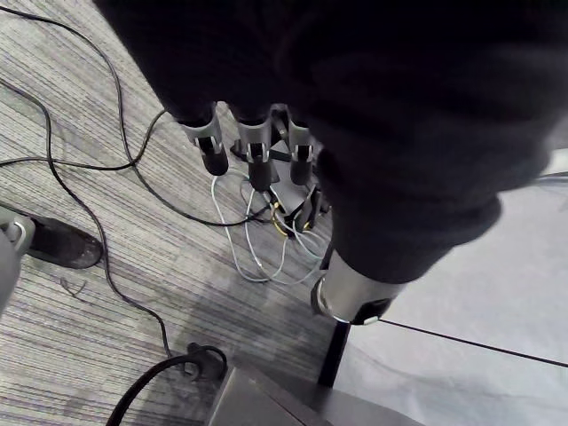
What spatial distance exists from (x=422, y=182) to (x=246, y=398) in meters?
0.364

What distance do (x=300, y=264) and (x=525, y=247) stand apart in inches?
20.60

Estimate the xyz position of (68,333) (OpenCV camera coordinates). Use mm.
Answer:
(-368, 185, 437)

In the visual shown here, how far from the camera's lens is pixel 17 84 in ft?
1.420

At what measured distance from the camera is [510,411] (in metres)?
0.467

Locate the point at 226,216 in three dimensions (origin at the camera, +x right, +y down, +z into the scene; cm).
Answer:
(-15.3, -1.2, 63.0)

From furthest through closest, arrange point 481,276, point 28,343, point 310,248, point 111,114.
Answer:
1. point 310,248
2. point 481,276
3. point 111,114
4. point 28,343

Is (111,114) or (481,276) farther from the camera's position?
(481,276)

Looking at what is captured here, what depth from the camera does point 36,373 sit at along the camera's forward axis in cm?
40.6

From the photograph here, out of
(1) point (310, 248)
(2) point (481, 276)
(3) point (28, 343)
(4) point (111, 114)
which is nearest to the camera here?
(3) point (28, 343)

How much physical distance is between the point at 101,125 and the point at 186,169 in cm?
16.7

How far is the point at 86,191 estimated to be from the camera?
476mm

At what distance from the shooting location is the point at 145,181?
21.08 inches

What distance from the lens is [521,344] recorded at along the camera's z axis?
1.659ft

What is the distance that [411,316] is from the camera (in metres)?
0.676

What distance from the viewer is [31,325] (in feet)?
1.344

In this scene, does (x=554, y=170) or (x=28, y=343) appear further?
(x=554, y=170)

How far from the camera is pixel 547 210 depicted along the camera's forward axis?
0.592 metres

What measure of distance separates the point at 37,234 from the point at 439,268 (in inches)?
32.90

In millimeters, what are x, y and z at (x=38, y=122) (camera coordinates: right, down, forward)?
(-429, -168, 446)

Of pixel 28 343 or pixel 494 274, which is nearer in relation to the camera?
pixel 28 343

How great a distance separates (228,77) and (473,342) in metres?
0.701

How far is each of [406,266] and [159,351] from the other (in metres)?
0.584
